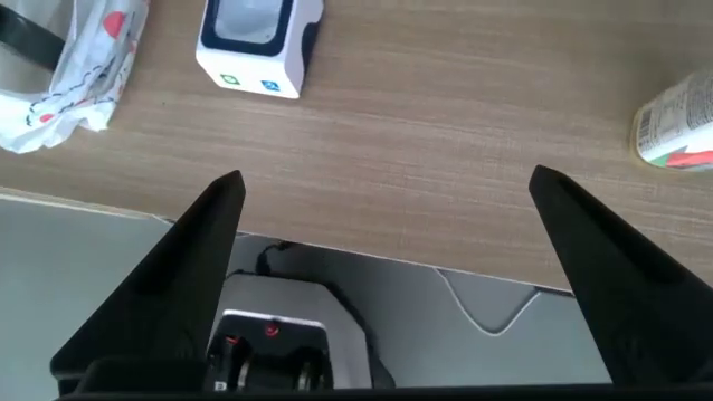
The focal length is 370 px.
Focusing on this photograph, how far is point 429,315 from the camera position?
102.9cm

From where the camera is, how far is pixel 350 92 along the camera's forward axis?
37.3cm

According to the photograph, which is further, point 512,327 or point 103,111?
point 512,327

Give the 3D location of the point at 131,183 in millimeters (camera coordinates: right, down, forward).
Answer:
(-242, -18, 389)

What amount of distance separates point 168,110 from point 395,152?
25.4 cm

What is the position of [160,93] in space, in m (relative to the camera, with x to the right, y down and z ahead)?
(-0.220, -0.120, 0.405)

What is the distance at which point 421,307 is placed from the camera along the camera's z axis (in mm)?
1035

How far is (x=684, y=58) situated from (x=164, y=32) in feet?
1.751

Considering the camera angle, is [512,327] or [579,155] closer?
[579,155]

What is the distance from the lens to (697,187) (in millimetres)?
312

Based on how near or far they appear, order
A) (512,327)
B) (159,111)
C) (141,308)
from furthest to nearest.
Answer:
(512,327), (159,111), (141,308)

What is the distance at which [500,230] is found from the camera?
32.8 centimetres

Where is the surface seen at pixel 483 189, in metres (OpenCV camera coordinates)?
(0.117, -0.010, 0.337)

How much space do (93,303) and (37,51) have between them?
3.504ft

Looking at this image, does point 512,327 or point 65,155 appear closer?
point 65,155

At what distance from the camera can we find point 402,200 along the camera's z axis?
34.6cm

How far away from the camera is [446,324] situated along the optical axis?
1.020 metres

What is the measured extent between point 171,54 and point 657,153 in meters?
0.489

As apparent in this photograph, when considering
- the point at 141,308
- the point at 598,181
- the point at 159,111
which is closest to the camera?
the point at 141,308

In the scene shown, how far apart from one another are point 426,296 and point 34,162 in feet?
2.963

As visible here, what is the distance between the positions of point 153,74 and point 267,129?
158mm

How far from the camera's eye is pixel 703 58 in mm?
328

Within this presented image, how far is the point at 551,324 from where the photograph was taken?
0.985 meters
